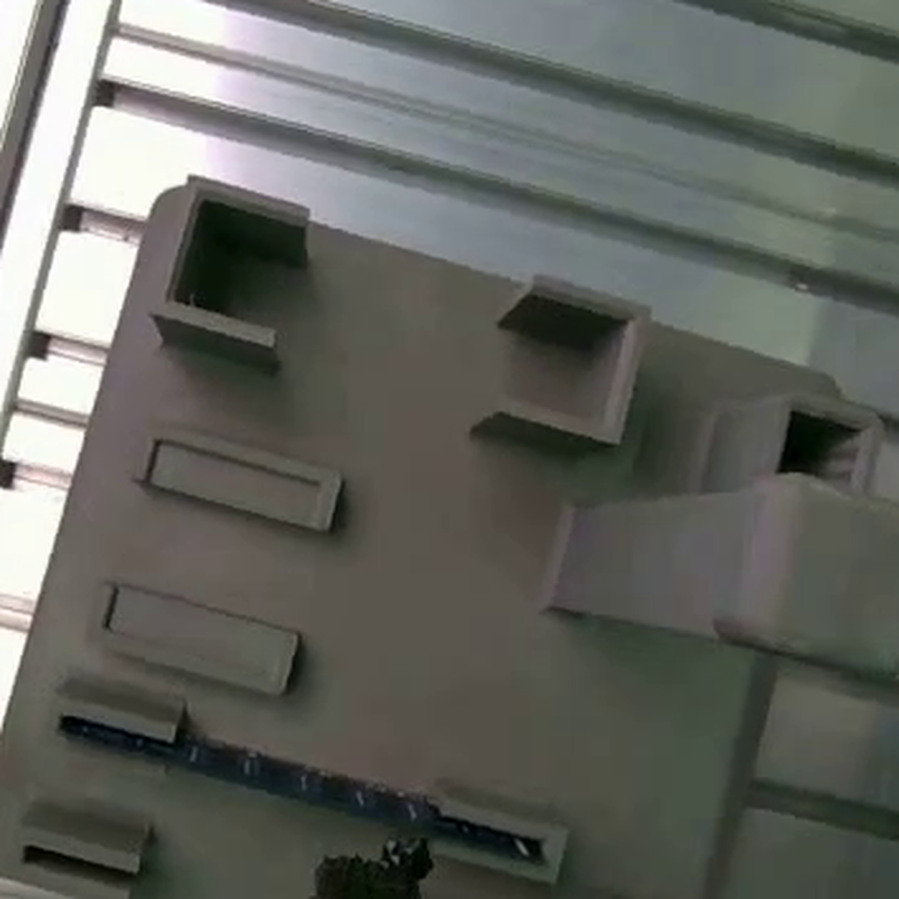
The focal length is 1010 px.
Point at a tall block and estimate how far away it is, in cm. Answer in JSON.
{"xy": [765, 557], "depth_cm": 16.1}
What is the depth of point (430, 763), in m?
0.293
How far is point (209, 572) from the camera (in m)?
0.291
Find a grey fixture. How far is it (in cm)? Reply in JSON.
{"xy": [435, 519], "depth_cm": 29.5}
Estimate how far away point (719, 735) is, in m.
0.298
